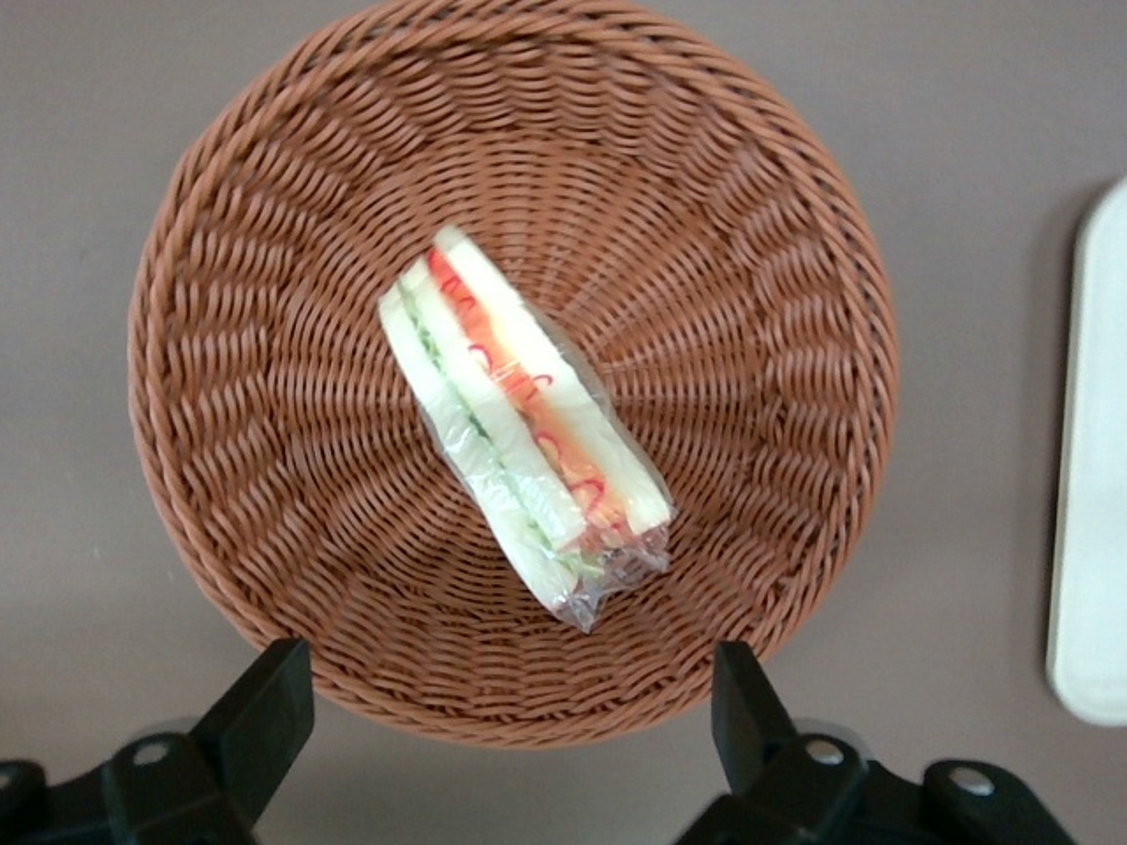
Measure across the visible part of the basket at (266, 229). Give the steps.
Actual size ~ 29.0 cm
Edge pixels: (129, 374), (897, 374)
Size in the image = 897 - 129 = 768 px
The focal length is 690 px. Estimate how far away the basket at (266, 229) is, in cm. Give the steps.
Depth = focal length * actual size / size in the image = 690 * 29.0 / 768 = 26.1 cm
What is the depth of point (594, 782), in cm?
35.6
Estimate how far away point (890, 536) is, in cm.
33.1
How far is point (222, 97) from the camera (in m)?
0.287
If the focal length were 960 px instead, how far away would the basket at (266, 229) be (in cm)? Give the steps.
Depth = focal length * actual size / size in the image = 960 * 29.0 / 768 = 36.2 cm
